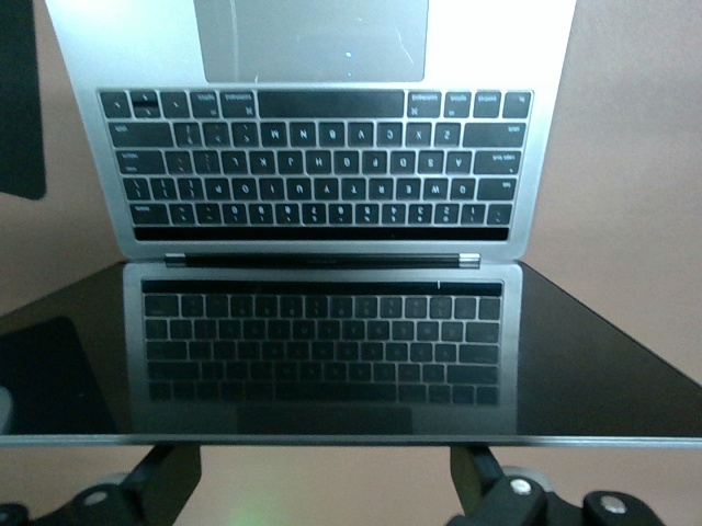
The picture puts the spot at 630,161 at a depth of 29.0 centimetres.
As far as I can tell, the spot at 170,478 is 12.6 centimetres from the camera.
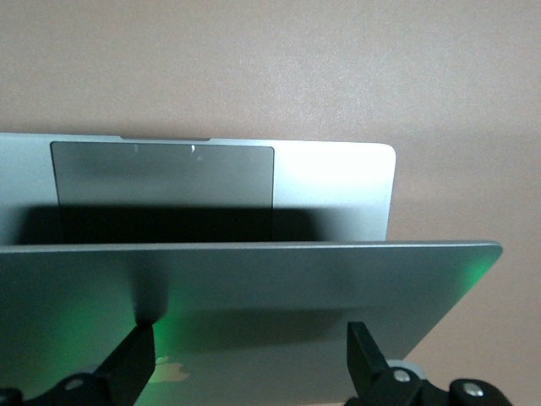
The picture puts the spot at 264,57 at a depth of 20.3 centimetres.
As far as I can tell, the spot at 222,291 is 13.8 centimetres from the camera.
